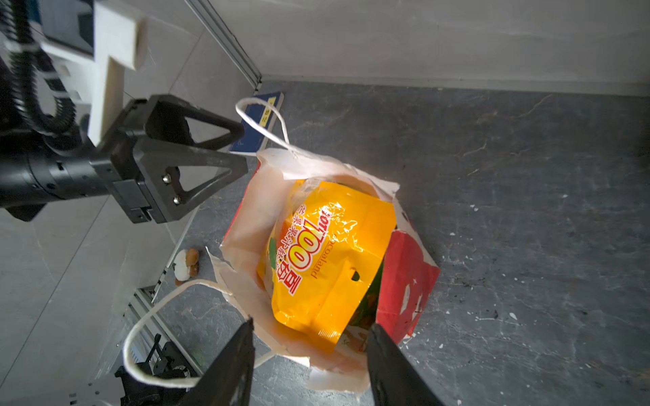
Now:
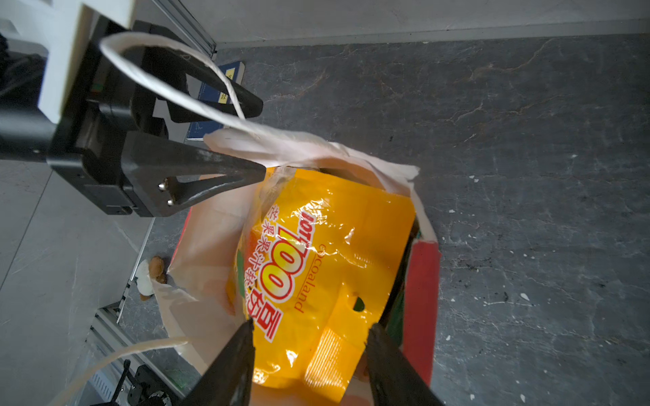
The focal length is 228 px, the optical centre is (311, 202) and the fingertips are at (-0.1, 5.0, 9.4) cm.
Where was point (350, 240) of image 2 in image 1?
[353, 232]
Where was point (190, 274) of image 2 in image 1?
[232, 253]
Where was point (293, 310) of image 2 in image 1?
[309, 276]
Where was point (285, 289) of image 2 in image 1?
[305, 263]
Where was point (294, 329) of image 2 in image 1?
[309, 289]
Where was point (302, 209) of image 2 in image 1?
[322, 208]
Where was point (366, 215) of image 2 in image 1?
[365, 215]
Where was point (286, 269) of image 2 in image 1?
[307, 249]
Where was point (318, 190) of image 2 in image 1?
[334, 196]
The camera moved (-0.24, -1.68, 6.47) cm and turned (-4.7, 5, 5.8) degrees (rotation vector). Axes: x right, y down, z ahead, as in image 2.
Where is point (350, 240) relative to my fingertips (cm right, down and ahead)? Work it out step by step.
In image 1: (353, 232)
Lens distortion: small
Without the rotation = (353, 232) rotated by (4.7, -5, -5.8) degrees = (334, 210)
Disparity in y = 210 - 240 = -30 px
Pixels from centre = 210 - 202 = 8 px
Depth = (focal length * move down - pixels from centre * move ahead) / disparity = (228 * (-1.68) - 8 * 6.47) / (-30) = (-383.04 - 51.76) / (-30) = -434.8 / (-30) = 14.5 cm
Right of the camera: about 2.5 cm
Down from the camera: about 2.2 cm
From the fingertips = (right, down, depth) - fingertips = (2.5, 2.2, 14.5) - (-0.1, 5.0, 9.4) = (2.6, -2.8, 5.1) cm
Between the fingers? no
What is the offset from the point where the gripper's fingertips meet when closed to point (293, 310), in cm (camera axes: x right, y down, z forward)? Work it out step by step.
In image 1: (309, 276)
Lens distortion: small
Without the rotation = (309, 276) rotated by (4.7, -5, -5.8) degrees = (296, 257)
Disparity in y = 257 - 310 = -53 px
Pixels from centre = 257 - 202 = 55 px
Depth = (focal length * move down - pixels from centre * move ahead) / disparity = (228 * (-1.68) - 55 * 6.47) / (-53) = (-383.04 - 355.85) / (-53) = -738.89 / (-53) = 13.9 cm
Right of the camera: about -1.1 cm
Down from the camera: about 6.2 cm
From the fingertips = (right, down, depth) - fingertips = (-1.1, 6.2, 13.9) - (-0.1, 5.0, 9.4) = (-1.0, 1.2, 4.5) cm
Between the fingers? no
